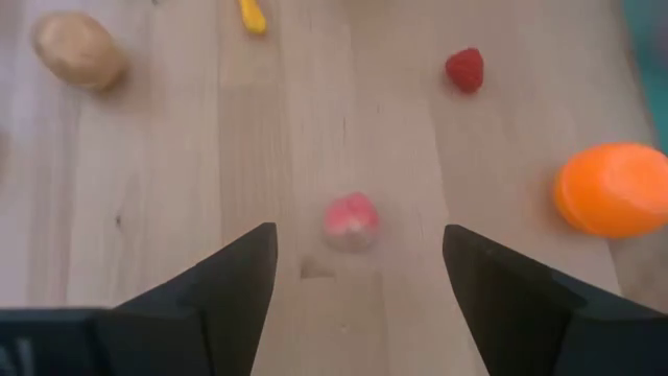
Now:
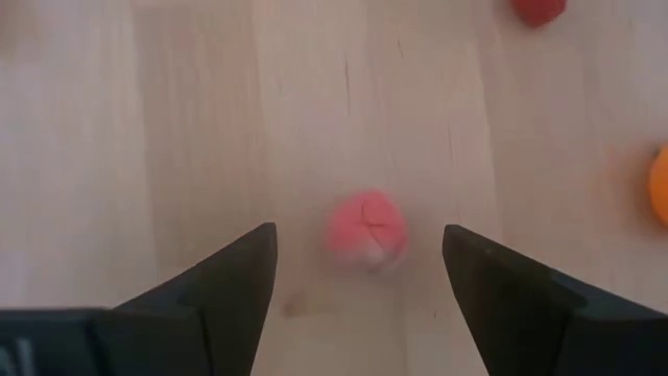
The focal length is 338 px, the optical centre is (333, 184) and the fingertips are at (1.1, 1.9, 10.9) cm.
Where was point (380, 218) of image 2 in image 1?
[362, 210]
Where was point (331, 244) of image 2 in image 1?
[331, 228]
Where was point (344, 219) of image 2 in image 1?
[339, 212]
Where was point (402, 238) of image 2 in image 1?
[376, 224]
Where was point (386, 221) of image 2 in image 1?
[366, 212]
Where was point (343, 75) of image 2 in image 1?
[342, 125]
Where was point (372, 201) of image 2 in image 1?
[357, 199]
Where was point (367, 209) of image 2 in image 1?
[354, 204]
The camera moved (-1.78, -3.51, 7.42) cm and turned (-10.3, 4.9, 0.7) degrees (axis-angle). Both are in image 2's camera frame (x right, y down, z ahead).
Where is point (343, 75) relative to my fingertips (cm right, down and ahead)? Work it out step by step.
In image 1: (342, 125)
Lens distortion: small
With the camera's turn undone = (342, 125) rotated by (10.3, -4.9, -0.7) degrees = (312, 60)
Disparity in x = 312 - 343 = -31 px
Pixels from centre = 312 - 333 = -21 px
Depth = (focal length · move right - pixels from centre · move ahead) / disparity = (338 · (-1.78) - (-21) · 7.42) / (-31) = (-601.64 - (-155.82)) / (-31) = -445.82 / (-31) = 14.4 cm
Right of the camera = (x - centre x) · depth / focal length = (343 - 333) · 14.4 / 338 = 0.4 cm
Down from the camera = (y - centre y) · depth / focal length = (75 - 184) · 14.4 / 338 = -4.6 cm
Offset = (right, down, depth) - fingertips = (0.4, -4.6, 14.4) - (1.1, 1.9, 10.9) = (-0.7, -6.5, 3.5) cm
Between the fingers? no
